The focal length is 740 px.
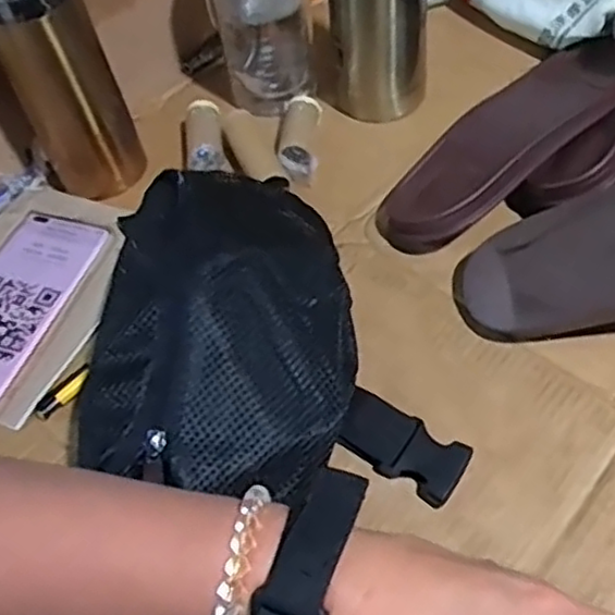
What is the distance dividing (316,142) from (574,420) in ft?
0.986

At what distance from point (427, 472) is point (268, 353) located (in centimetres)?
11.3

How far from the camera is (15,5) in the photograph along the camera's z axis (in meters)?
0.464

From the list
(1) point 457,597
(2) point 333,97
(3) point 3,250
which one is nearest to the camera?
(1) point 457,597

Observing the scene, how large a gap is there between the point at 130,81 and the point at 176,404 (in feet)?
1.243

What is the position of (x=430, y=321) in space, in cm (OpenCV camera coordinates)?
(8.2, 0.9, 49.3)

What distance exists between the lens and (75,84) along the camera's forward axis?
1.746 ft

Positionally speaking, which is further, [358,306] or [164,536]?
[358,306]

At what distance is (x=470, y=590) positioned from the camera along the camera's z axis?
272 mm

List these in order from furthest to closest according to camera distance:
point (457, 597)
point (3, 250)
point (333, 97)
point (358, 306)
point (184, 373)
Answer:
1. point (333, 97)
2. point (3, 250)
3. point (358, 306)
4. point (184, 373)
5. point (457, 597)

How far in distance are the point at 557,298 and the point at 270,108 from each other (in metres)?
0.340

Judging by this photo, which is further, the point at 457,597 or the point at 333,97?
the point at 333,97

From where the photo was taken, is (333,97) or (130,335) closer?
(130,335)

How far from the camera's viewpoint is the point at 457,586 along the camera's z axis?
0.897 ft

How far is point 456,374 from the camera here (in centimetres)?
46.8

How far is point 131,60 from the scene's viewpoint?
65.4 centimetres

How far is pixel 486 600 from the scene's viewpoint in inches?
10.58

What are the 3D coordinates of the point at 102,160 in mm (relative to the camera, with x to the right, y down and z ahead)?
(-160, -116, 584)

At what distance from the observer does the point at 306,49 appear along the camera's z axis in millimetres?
625

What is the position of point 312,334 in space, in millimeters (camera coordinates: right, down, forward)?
(4, 16, 435)

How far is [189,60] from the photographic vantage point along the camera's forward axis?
2.214 feet

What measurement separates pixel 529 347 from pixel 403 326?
83 mm

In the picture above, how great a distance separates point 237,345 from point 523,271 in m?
0.190
